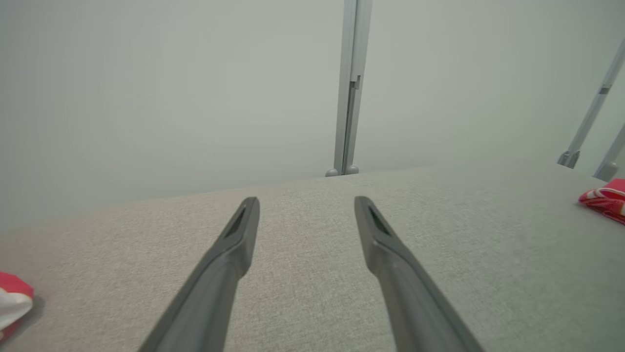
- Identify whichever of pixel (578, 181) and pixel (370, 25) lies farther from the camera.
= pixel (370, 25)
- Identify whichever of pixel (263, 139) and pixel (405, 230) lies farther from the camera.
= pixel (263, 139)
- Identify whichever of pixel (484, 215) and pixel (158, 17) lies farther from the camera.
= pixel (158, 17)
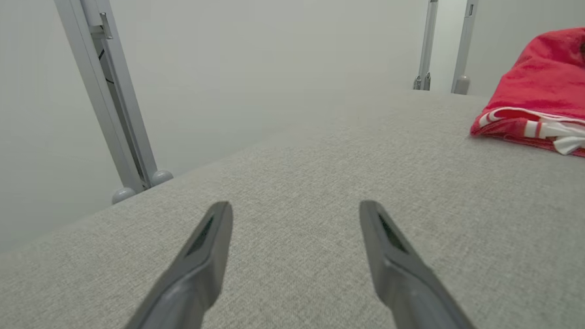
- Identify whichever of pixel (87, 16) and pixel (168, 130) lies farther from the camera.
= pixel (168, 130)
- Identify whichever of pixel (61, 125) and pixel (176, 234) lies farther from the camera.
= pixel (61, 125)
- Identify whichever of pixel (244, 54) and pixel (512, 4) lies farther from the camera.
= pixel (512, 4)
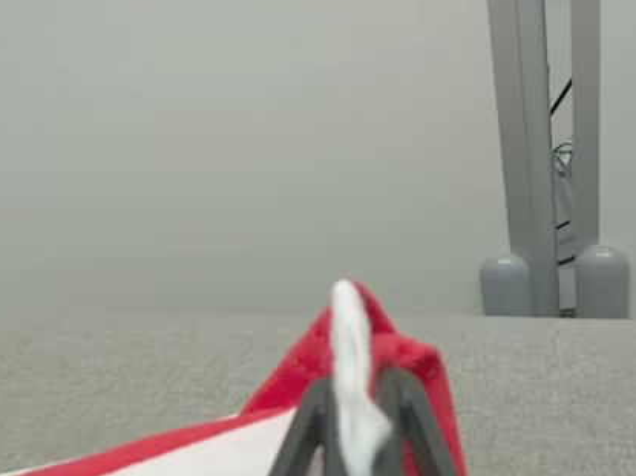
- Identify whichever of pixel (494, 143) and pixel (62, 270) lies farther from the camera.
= pixel (62, 270)
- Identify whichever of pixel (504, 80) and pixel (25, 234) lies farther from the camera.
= pixel (25, 234)
